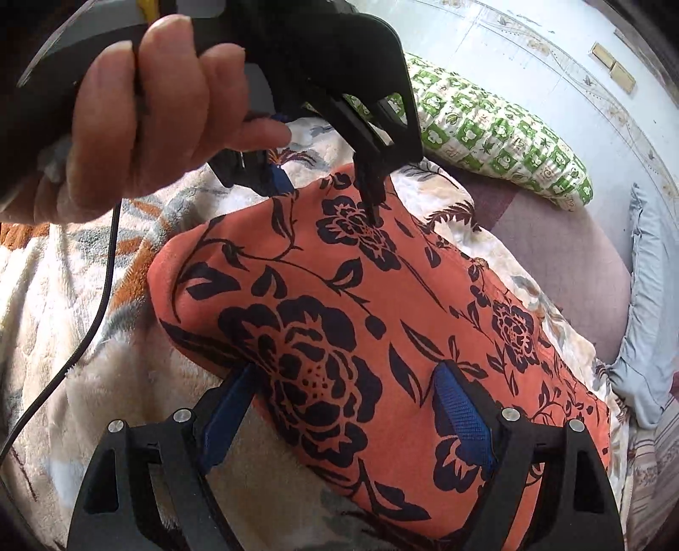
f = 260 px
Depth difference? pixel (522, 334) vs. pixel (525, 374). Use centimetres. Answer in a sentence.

From the viewpoint, pixel (522, 334) is farther than pixel (525, 374) by approximately 2.9 cm.

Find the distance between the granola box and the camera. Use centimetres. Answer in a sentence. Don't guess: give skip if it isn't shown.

skip

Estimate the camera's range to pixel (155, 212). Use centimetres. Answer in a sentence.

Pixel (155, 212) is at a depth of 16.2 cm.

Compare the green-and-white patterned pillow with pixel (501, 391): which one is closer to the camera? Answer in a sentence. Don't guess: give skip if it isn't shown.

Checking the green-and-white patterned pillow against pixel (501, 391), the one with less depth is pixel (501, 391).

